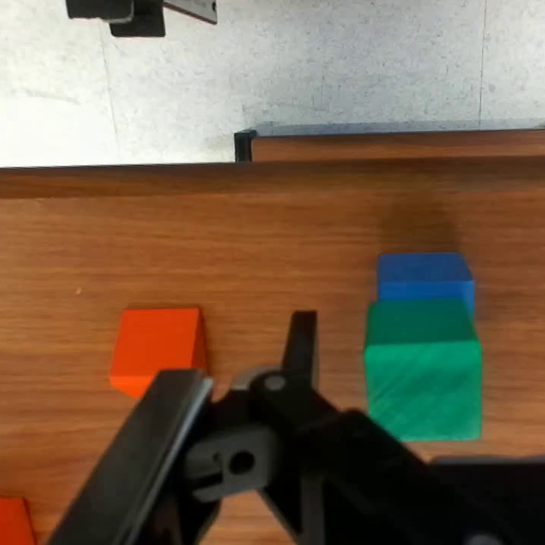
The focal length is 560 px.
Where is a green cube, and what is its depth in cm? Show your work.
Pixel: (423, 390)
Edges: (422, 299), (422, 440)
Apparent span = 440 - 299 = 141 px
Physical span ≈ 4.1 cm
Distance = focal length · physical span / apparent span = 560 · 4.1 / 141 = 16.3 cm
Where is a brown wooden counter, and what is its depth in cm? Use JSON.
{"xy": [62, 249], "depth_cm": 20.6}
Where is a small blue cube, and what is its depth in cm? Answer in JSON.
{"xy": [425, 268], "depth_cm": 18.2}
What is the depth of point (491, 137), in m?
0.88
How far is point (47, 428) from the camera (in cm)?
23.3
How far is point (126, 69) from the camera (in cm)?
94.9
